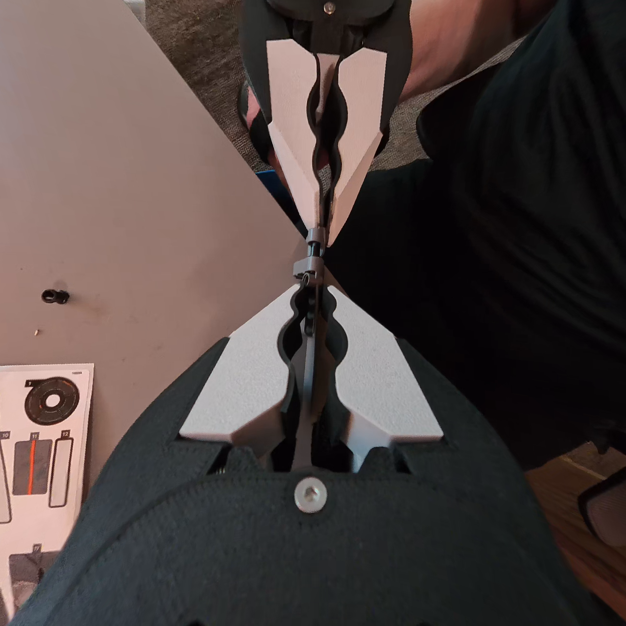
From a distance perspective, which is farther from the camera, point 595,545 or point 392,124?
point 392,124

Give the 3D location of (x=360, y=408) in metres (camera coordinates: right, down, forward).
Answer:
(0.012, 0.025, 0.069)

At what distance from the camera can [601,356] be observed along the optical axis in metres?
0.215

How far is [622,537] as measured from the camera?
0.333m

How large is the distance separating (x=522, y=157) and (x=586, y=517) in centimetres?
45.7

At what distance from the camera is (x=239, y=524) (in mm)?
45

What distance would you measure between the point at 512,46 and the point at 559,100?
2.772 feet

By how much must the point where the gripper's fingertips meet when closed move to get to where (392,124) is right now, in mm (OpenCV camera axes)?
(292, -680, 815)

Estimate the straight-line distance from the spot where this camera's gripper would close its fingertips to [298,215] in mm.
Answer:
644

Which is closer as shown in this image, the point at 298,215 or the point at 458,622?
the point at 458,622

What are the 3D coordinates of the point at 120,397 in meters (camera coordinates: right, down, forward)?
(-0.104, 0.046, 0.142)

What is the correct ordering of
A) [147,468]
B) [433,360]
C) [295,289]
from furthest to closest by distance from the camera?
[433,360], [295,289], [147,468]

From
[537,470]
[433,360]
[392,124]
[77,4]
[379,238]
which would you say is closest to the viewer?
[77,4]

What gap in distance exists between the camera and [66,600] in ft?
0.127

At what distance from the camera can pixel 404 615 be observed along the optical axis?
0.037m

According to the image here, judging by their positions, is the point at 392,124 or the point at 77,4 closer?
the point at 77,4

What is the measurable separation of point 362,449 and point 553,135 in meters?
0.241

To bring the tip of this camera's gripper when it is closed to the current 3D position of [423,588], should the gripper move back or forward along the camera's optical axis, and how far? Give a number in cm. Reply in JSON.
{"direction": "back", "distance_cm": 11.3}

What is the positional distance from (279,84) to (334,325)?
0.413ft

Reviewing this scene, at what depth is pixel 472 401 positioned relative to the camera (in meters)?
0.297

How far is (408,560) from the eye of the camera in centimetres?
4.1

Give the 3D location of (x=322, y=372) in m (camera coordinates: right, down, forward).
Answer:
(0.005, 0.035, 0.155)

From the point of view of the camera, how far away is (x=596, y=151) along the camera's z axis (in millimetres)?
163

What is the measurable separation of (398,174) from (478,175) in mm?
171

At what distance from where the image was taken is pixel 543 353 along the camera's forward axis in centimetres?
24.1

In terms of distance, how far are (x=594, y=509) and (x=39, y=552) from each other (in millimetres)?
553

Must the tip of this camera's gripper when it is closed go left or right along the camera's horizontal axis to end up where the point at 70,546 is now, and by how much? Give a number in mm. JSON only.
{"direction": "left", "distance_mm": 43}
